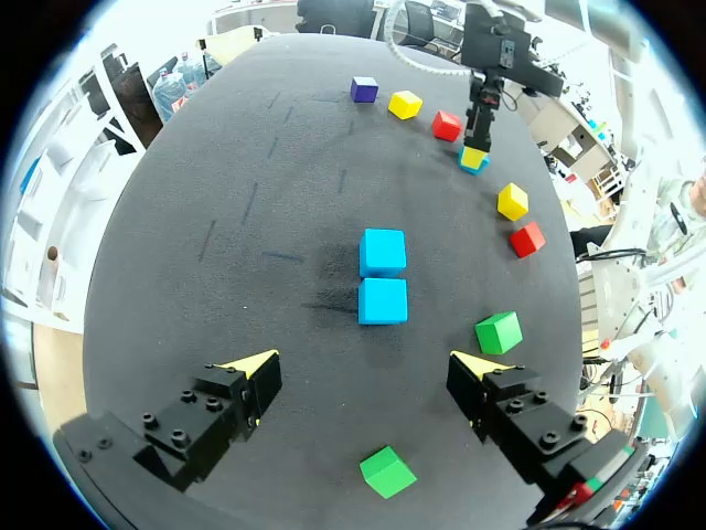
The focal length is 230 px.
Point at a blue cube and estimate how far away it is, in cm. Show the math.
Pixel: (381, 295)
Edges: (383, 278), (383, 324)
Size in pixels = 324 - 278 = 46 px
Physical size ≈ 3.2 cm
Depth = focal length × physical size / size in pixels = 230 × 3.2 / 46 = 16.0 cm
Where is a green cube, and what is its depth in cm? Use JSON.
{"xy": [499, 331], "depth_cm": 16.8}
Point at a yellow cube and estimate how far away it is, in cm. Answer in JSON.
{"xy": [405, 105], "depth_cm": 24.5}
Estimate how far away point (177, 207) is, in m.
0.178
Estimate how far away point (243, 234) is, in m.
0.184
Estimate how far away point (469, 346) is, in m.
0.191
